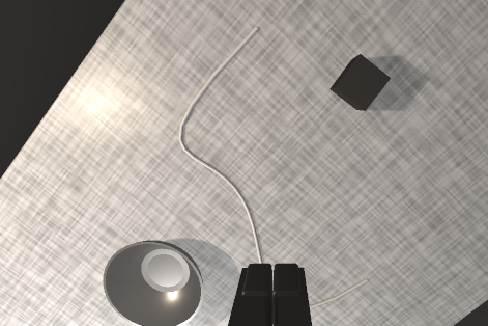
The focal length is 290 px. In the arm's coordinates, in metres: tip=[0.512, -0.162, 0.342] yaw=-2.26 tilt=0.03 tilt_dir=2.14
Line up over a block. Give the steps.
Block: at (360, 83)
Going straight down, the gripper lands at: (281, 162)
Error right in the picture ≈ 0.077 m
Error up in the picture ≈ 0.084 m
Picture right, in the arm's axes = (cos(yaw), sin(yaw)) = (cos(-2.26), sin(-2.26)) = (-0.636, -0.772)
Picture up, in the arm's axes = (-sin(yaw), cos(yaw)) = (0.772, -0.636)
Move = error right * picture right + error up * picture up = 0.077 * (-0.636, -0.772) + 0.084 * (0.772, -0.636) = (0.016, -0.113) m
Goal = tip + move = (0.512, -0.162) + (0.016, -0.113) = (0.528, -0.275) m
Length of the move = sqrt(0.016^2 + (-0.113)^2) = 0.114 m
Already lined up (within 0.02 m)? 0.114 >= 0.02, so no
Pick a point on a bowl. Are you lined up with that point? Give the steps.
Bowl: at (153, 284)
Going straight down, the gripper lands at: (281, 162)
Error right in the picture ≈ -0.170 m
Error up in the picture ≈ -0.162 m
Picture right, in the arm's axes = (cos(yaw), sin(yaw)) = (cos(-2.26), sin(-2.26)) = (-0.636, -0.772)
Picture up, in the arm's axes = (-sin(yaw), cos(yaw)) = (0.772, -0.636)
Move = error right * picture right + error up * picture up = -0.170 * (-0.636, -0.772) + (-0.162) * (0.772, -0.636) = (-0.017, 0.234) m
Goal = tip + move = (0.512, -0.162) + (-0.017, 0.234) = (0.495, 0.072) m
Length of the move = sqrt((-0.017)^2 + 0.234^2) = 0.235 m
Lined up (within 0.02 m)? 0.235 >= 0.02, so no
